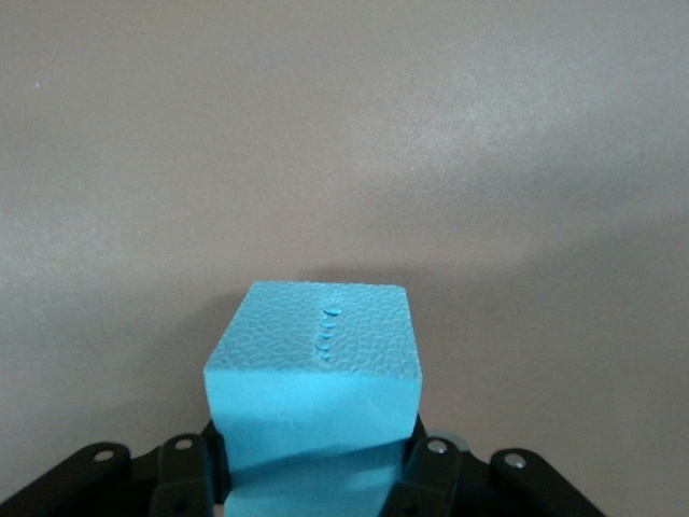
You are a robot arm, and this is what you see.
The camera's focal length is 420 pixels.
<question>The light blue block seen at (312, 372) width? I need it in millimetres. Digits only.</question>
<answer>61</answer>
